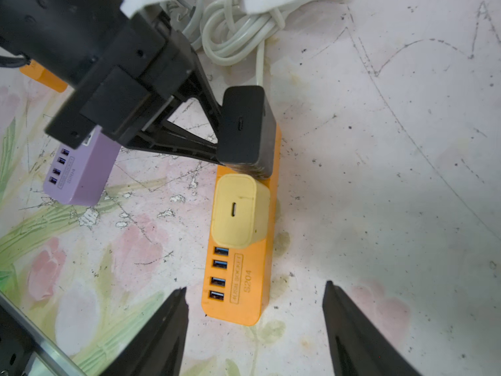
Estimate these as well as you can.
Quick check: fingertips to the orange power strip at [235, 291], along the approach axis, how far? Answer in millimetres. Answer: 50 mm
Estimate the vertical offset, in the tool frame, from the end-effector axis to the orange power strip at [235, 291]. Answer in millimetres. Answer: Down by 59 mm
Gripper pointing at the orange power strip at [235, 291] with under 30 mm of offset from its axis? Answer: No
